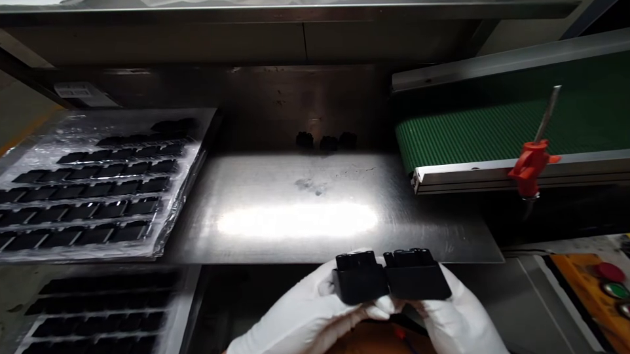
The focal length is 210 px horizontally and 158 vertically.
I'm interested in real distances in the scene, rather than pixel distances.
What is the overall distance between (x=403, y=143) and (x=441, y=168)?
0.406 feet

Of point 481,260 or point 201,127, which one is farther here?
point 201,127

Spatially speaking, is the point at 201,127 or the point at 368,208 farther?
the point at 201,127

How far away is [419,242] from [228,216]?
0.45 m

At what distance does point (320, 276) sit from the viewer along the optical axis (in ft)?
0.71

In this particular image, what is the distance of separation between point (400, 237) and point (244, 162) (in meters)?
0.49

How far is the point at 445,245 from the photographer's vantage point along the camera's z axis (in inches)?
17.77

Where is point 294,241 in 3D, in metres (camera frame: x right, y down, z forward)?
(-0.043, 0.185, 0.468)

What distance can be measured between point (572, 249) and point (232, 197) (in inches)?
33.24

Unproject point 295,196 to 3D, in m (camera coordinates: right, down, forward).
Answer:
(-0.048, 0.065, 0.537)

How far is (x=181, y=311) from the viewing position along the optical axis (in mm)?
668

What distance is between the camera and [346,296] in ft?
0.64

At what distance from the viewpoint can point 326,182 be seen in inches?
21.82

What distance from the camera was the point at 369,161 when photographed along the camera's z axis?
588 mm

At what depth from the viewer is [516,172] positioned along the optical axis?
0.25m

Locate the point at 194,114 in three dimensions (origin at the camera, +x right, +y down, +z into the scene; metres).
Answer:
(-0.355, -0.248, 0.620)

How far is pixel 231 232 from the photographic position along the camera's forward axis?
49.7 cm

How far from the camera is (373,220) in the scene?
48.6cm

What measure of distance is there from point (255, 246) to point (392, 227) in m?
0.31

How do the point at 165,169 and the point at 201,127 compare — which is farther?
the point at 201,127

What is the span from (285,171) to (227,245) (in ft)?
0.89
